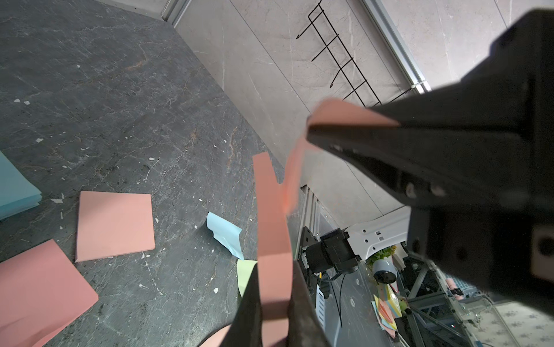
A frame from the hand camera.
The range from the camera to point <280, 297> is 0.061 m.
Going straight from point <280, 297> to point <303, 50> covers 0.673 m.
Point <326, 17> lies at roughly 0.563 m from the camera.
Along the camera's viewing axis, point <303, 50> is 0.610 m out.
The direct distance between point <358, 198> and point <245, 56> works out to 0.640 m.
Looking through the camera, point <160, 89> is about 0.428 m away.
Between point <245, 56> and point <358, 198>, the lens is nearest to point <245, 56>.
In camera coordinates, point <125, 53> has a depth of 0.401 m.
